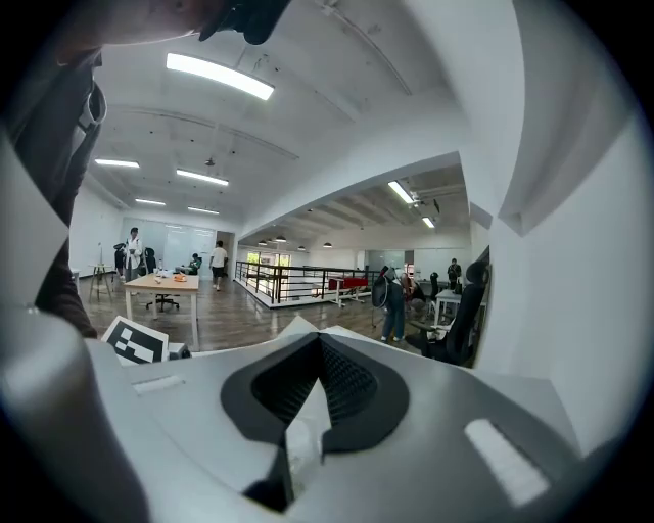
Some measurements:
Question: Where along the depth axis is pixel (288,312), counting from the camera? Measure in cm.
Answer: 329.5

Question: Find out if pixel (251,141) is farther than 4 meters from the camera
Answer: nope

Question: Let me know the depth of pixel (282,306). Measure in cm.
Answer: 356.7

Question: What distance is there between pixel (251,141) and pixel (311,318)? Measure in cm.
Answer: 375.2

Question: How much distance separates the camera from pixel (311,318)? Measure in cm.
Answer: 308.6

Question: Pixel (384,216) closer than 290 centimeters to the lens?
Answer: nope

